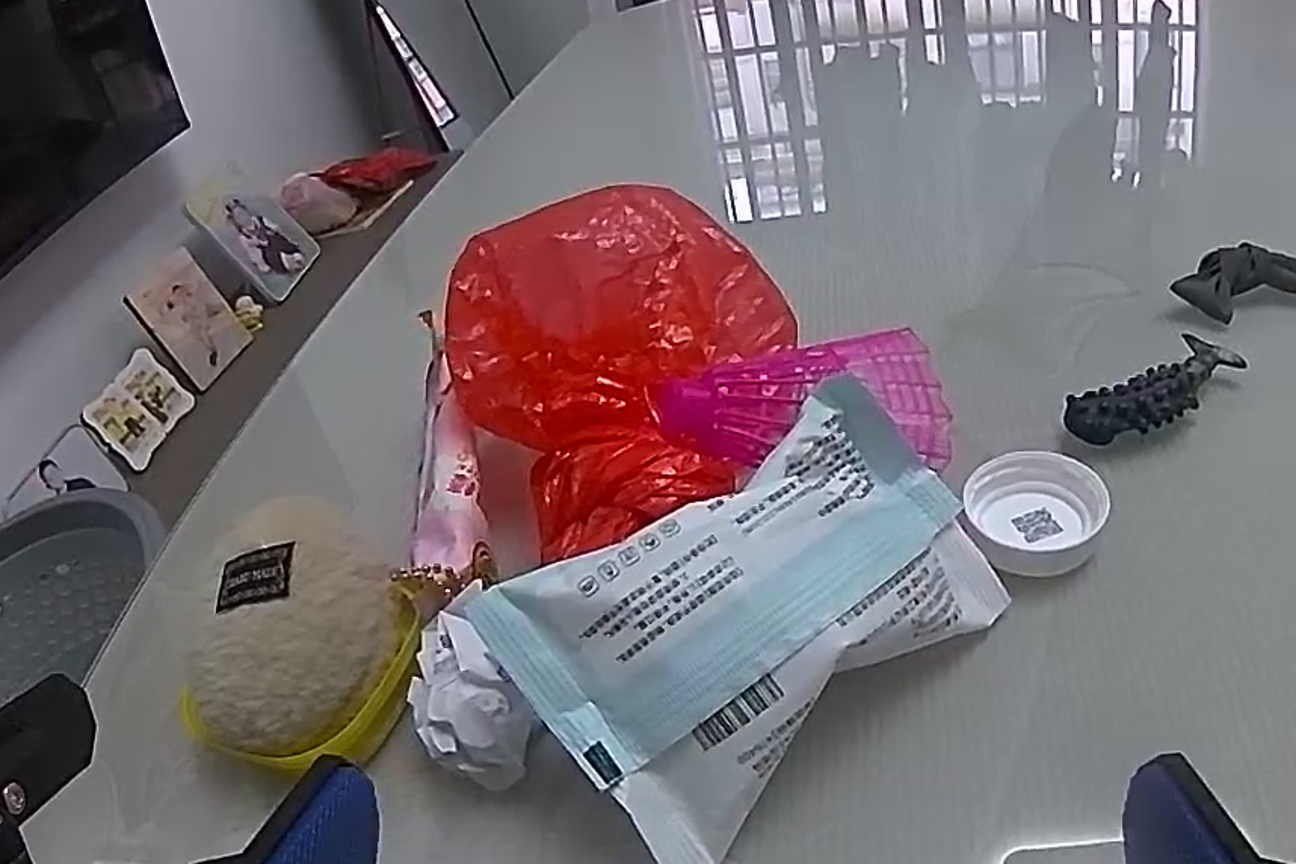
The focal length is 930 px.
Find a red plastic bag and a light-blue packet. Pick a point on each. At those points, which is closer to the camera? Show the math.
Red plastic bag: pixel (607, 293), depth ~ 25.6 cm
Light-blue packet: pixel (633, 642), depth ~ 18.6 cm
Compare the depths: 18.6 < 25.6
Closer to the camera: light-blue packet
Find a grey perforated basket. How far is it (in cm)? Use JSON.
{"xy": [37, 594], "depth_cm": 42.1}
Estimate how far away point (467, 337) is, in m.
0.263
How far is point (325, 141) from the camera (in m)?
1.754
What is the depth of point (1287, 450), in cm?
26.2
